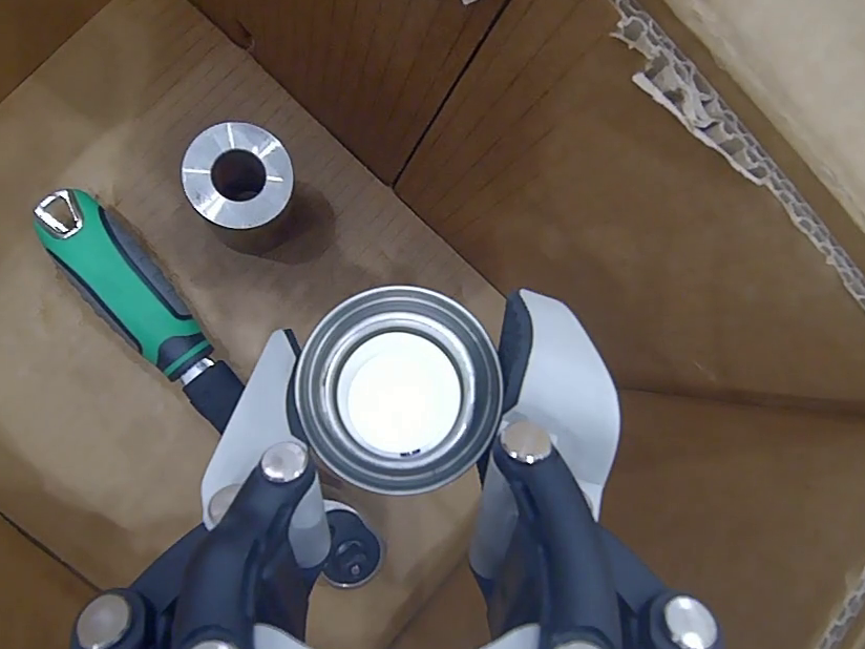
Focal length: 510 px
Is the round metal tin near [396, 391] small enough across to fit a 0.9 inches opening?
Nope
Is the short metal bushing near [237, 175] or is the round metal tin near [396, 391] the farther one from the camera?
The short metal bushing
